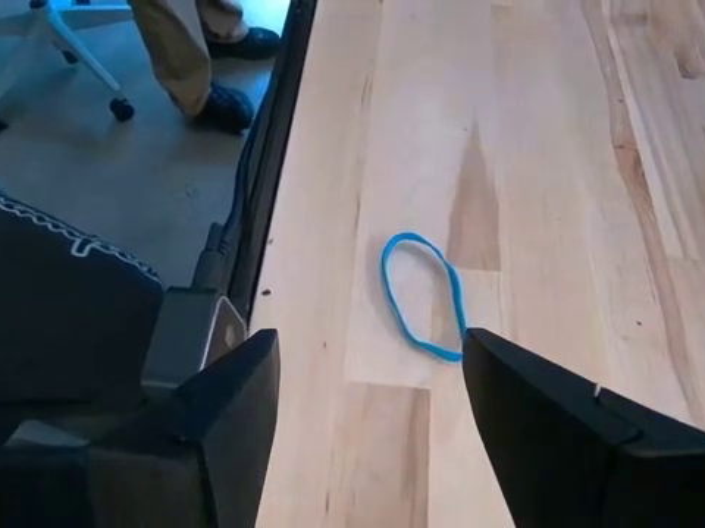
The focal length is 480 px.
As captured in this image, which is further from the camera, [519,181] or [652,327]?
[519,181]

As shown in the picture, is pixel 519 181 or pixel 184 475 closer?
pixel 184 475

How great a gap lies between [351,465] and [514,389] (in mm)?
156

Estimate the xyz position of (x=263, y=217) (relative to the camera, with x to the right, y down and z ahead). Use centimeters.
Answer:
(-5.3, -2.8, 28.3)

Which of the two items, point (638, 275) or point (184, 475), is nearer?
point (184, 475)

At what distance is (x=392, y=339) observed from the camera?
0.815 feet

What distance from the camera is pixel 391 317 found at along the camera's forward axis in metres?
0.254

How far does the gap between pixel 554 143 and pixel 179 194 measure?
1.163 meters

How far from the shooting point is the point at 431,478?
216 millimetres

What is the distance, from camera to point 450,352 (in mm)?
243

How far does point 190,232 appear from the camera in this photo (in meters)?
1.238

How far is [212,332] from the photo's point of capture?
0.633 feet

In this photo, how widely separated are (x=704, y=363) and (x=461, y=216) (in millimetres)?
144

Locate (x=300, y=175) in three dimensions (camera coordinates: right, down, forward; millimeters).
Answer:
(-33, -56, 301)

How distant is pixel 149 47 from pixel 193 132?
27.2 centimetres

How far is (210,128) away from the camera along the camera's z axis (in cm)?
142.3

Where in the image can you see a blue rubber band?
(422, 301)

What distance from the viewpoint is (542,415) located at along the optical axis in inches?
2.92
